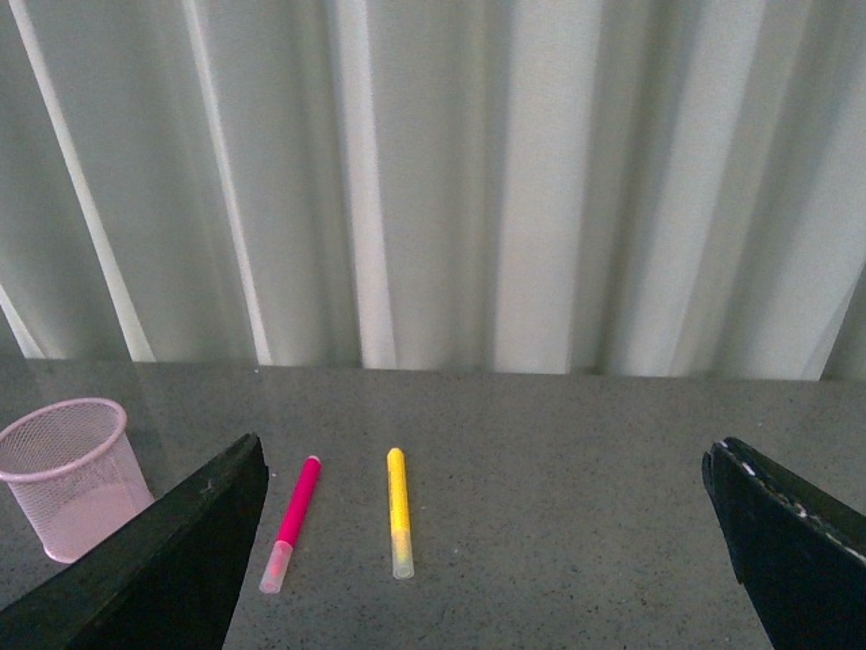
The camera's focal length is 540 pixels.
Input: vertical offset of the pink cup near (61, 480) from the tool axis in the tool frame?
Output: It's 20.9 cm down in the gripper's frame.
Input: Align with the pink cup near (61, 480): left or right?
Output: Easy: left.
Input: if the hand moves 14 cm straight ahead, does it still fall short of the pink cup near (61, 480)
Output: yes
